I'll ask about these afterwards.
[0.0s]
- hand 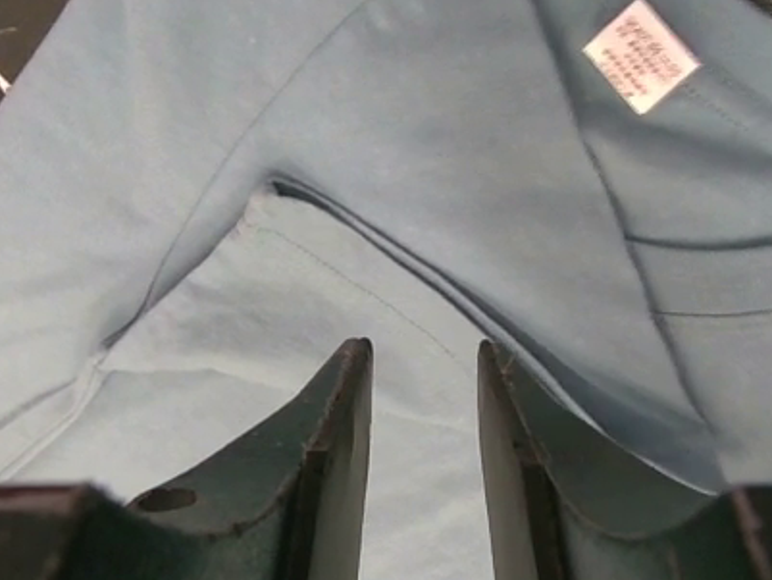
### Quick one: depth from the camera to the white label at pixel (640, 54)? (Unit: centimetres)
20.5 cm

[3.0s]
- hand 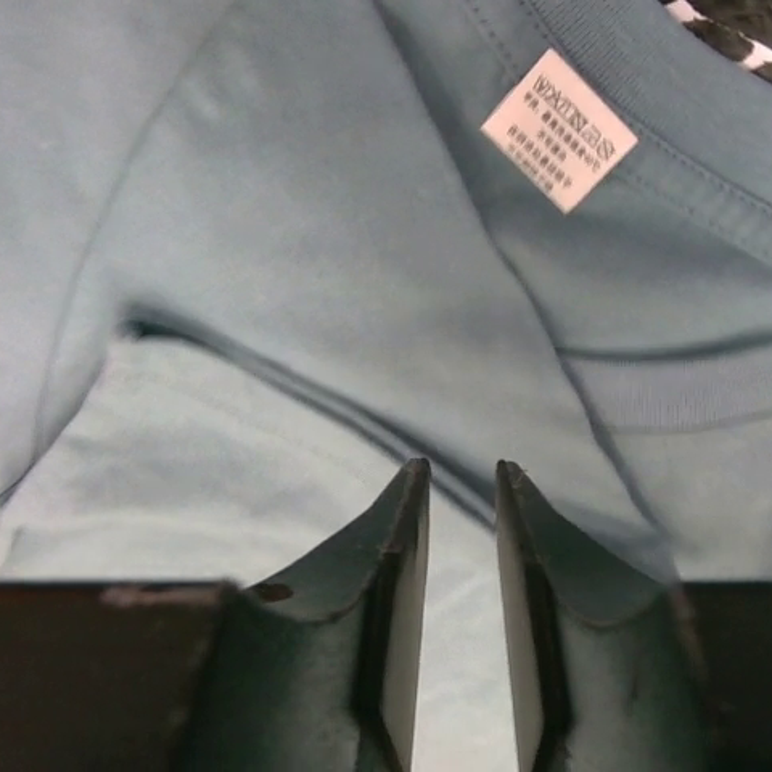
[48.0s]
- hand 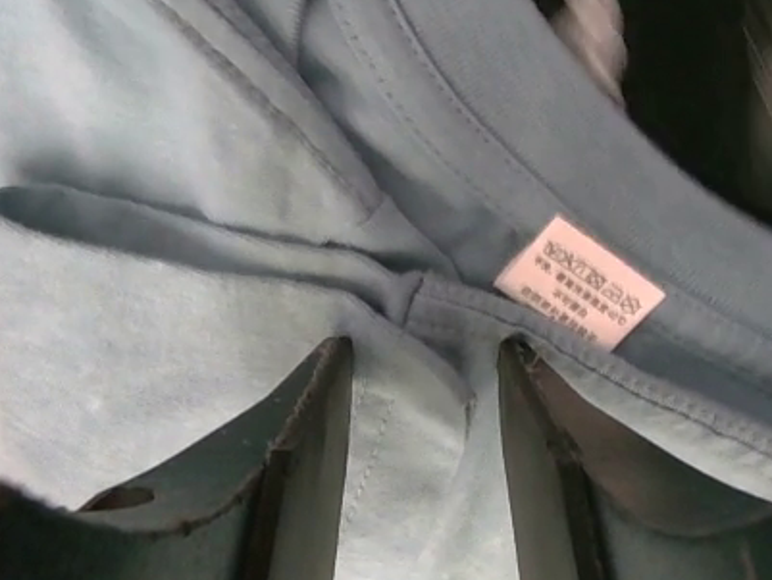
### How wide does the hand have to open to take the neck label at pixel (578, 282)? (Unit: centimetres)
1.7 cm

